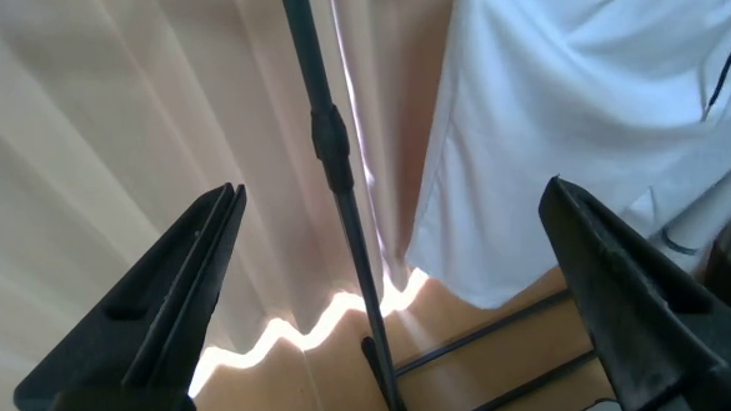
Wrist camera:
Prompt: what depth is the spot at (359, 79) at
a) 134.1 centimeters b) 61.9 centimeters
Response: b) 61.9 centimeters

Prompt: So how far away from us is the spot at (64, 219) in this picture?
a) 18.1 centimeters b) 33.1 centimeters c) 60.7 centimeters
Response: c) 60.7 centimeters

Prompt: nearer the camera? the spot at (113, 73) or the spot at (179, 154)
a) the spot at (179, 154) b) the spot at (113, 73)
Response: b) the spot at (113, 73)

